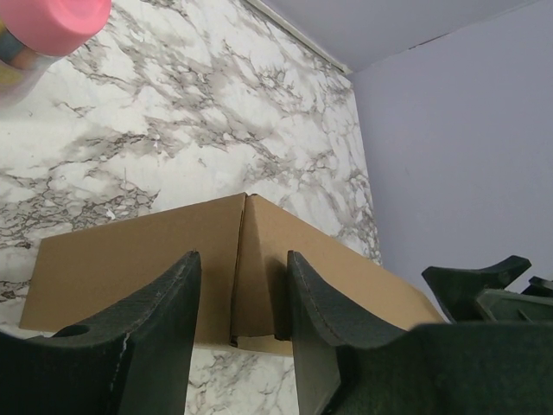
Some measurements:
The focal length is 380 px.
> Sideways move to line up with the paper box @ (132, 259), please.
Left 5.6 centimetres.
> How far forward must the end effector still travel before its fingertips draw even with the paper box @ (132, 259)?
2.0 centimetres.
